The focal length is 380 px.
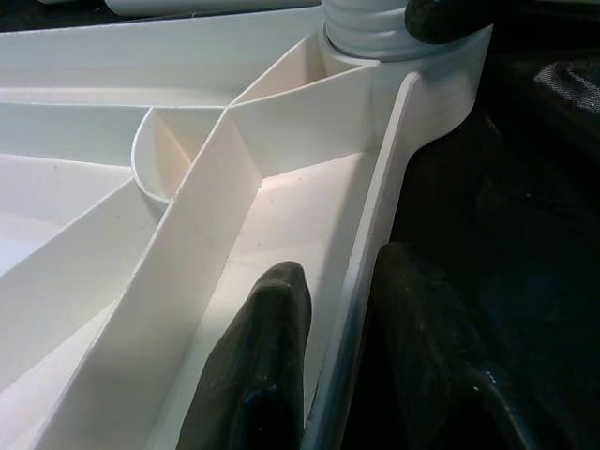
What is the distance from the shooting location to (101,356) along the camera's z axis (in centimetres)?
9.2

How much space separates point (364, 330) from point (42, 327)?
10.4 centimetres

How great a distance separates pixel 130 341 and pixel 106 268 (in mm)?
47

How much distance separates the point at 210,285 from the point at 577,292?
0.107m

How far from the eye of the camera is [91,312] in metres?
0.136

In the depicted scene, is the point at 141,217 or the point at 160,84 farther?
the point at 160,84

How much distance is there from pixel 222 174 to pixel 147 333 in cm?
5.7

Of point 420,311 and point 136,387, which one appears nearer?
point 420,311

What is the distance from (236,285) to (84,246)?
2.17 inches

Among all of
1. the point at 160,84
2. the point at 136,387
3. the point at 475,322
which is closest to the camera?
the point at 475,322

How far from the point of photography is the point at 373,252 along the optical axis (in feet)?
0.321

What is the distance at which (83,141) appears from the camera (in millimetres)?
185

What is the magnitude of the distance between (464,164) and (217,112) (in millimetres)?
88

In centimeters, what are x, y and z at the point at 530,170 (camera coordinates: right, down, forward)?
(7.2, -1.7, 12.1)

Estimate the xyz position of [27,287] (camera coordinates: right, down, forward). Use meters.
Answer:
(-0.086, 0.020, 0.118)

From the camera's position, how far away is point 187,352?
0.403 feet

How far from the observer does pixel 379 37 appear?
0.117 meters

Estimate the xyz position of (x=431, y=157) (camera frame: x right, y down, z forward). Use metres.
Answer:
(0.045, -0.024, 0.134)

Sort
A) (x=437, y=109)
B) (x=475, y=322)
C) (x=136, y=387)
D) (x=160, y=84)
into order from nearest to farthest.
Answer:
(x=475, y=322) < (x=136, y=387) < (x=437, y=109) < (x=160, y=84)

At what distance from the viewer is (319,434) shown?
70 millimetres

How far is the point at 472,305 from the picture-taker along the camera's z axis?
74 mm

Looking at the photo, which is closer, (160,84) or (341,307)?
(341,307)

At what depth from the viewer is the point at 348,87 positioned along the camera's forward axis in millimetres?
127
